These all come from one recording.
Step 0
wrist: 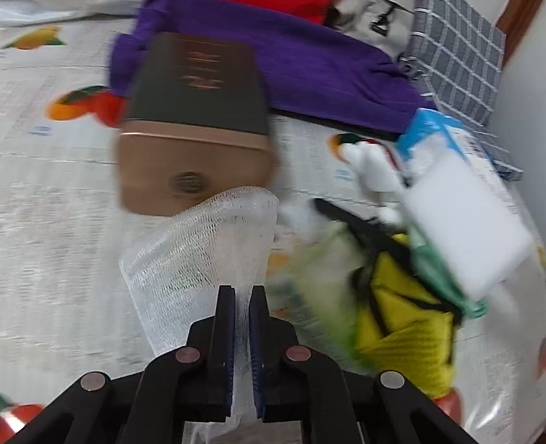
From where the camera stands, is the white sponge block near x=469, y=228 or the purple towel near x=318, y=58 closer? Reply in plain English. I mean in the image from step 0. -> Pretty sure it's the white sponge block.
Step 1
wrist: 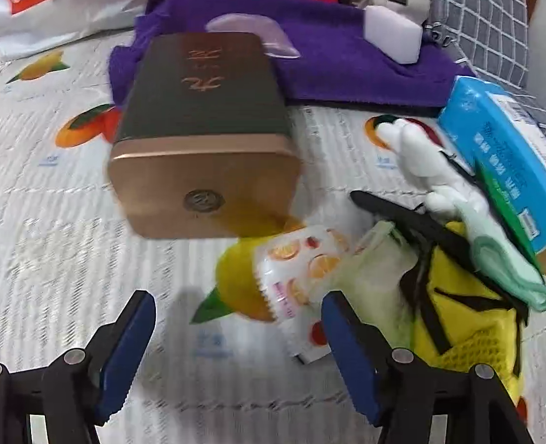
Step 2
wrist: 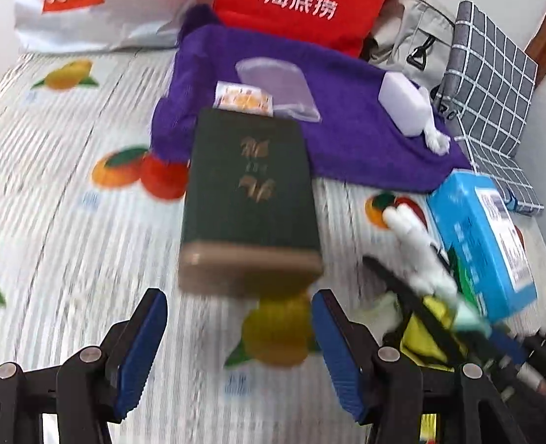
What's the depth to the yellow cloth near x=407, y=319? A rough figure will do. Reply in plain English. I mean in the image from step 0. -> Looks like 0.13m.
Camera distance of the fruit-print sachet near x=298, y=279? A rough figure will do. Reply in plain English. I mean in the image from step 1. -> Maybe 0.14m.
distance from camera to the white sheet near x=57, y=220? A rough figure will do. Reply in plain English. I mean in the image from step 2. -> The depth is 0.19m.
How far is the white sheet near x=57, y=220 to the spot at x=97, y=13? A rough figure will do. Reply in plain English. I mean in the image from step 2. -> Close to 0.23m.
